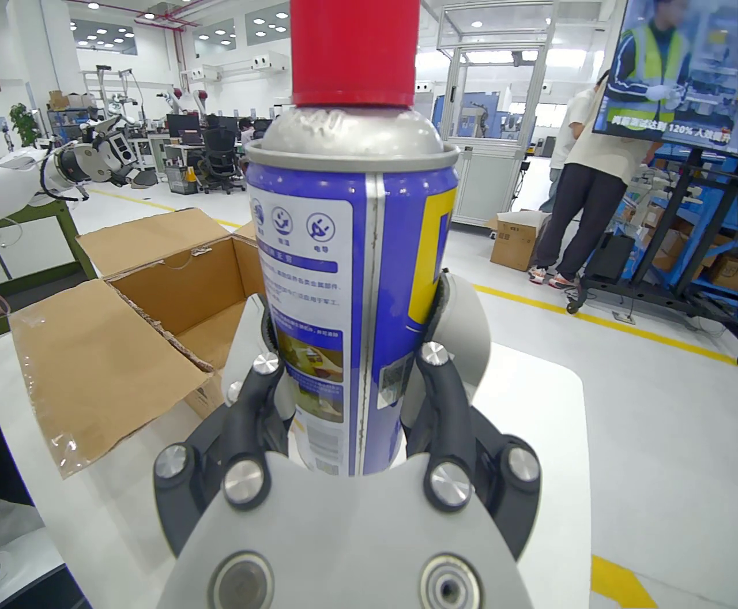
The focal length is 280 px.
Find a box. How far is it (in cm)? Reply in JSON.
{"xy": [519, 229], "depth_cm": 208.9}
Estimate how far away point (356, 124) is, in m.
0.063
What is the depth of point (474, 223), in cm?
281.6
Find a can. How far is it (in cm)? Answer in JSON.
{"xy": [352, 193], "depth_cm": 6.3}
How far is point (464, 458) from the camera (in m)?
0.061
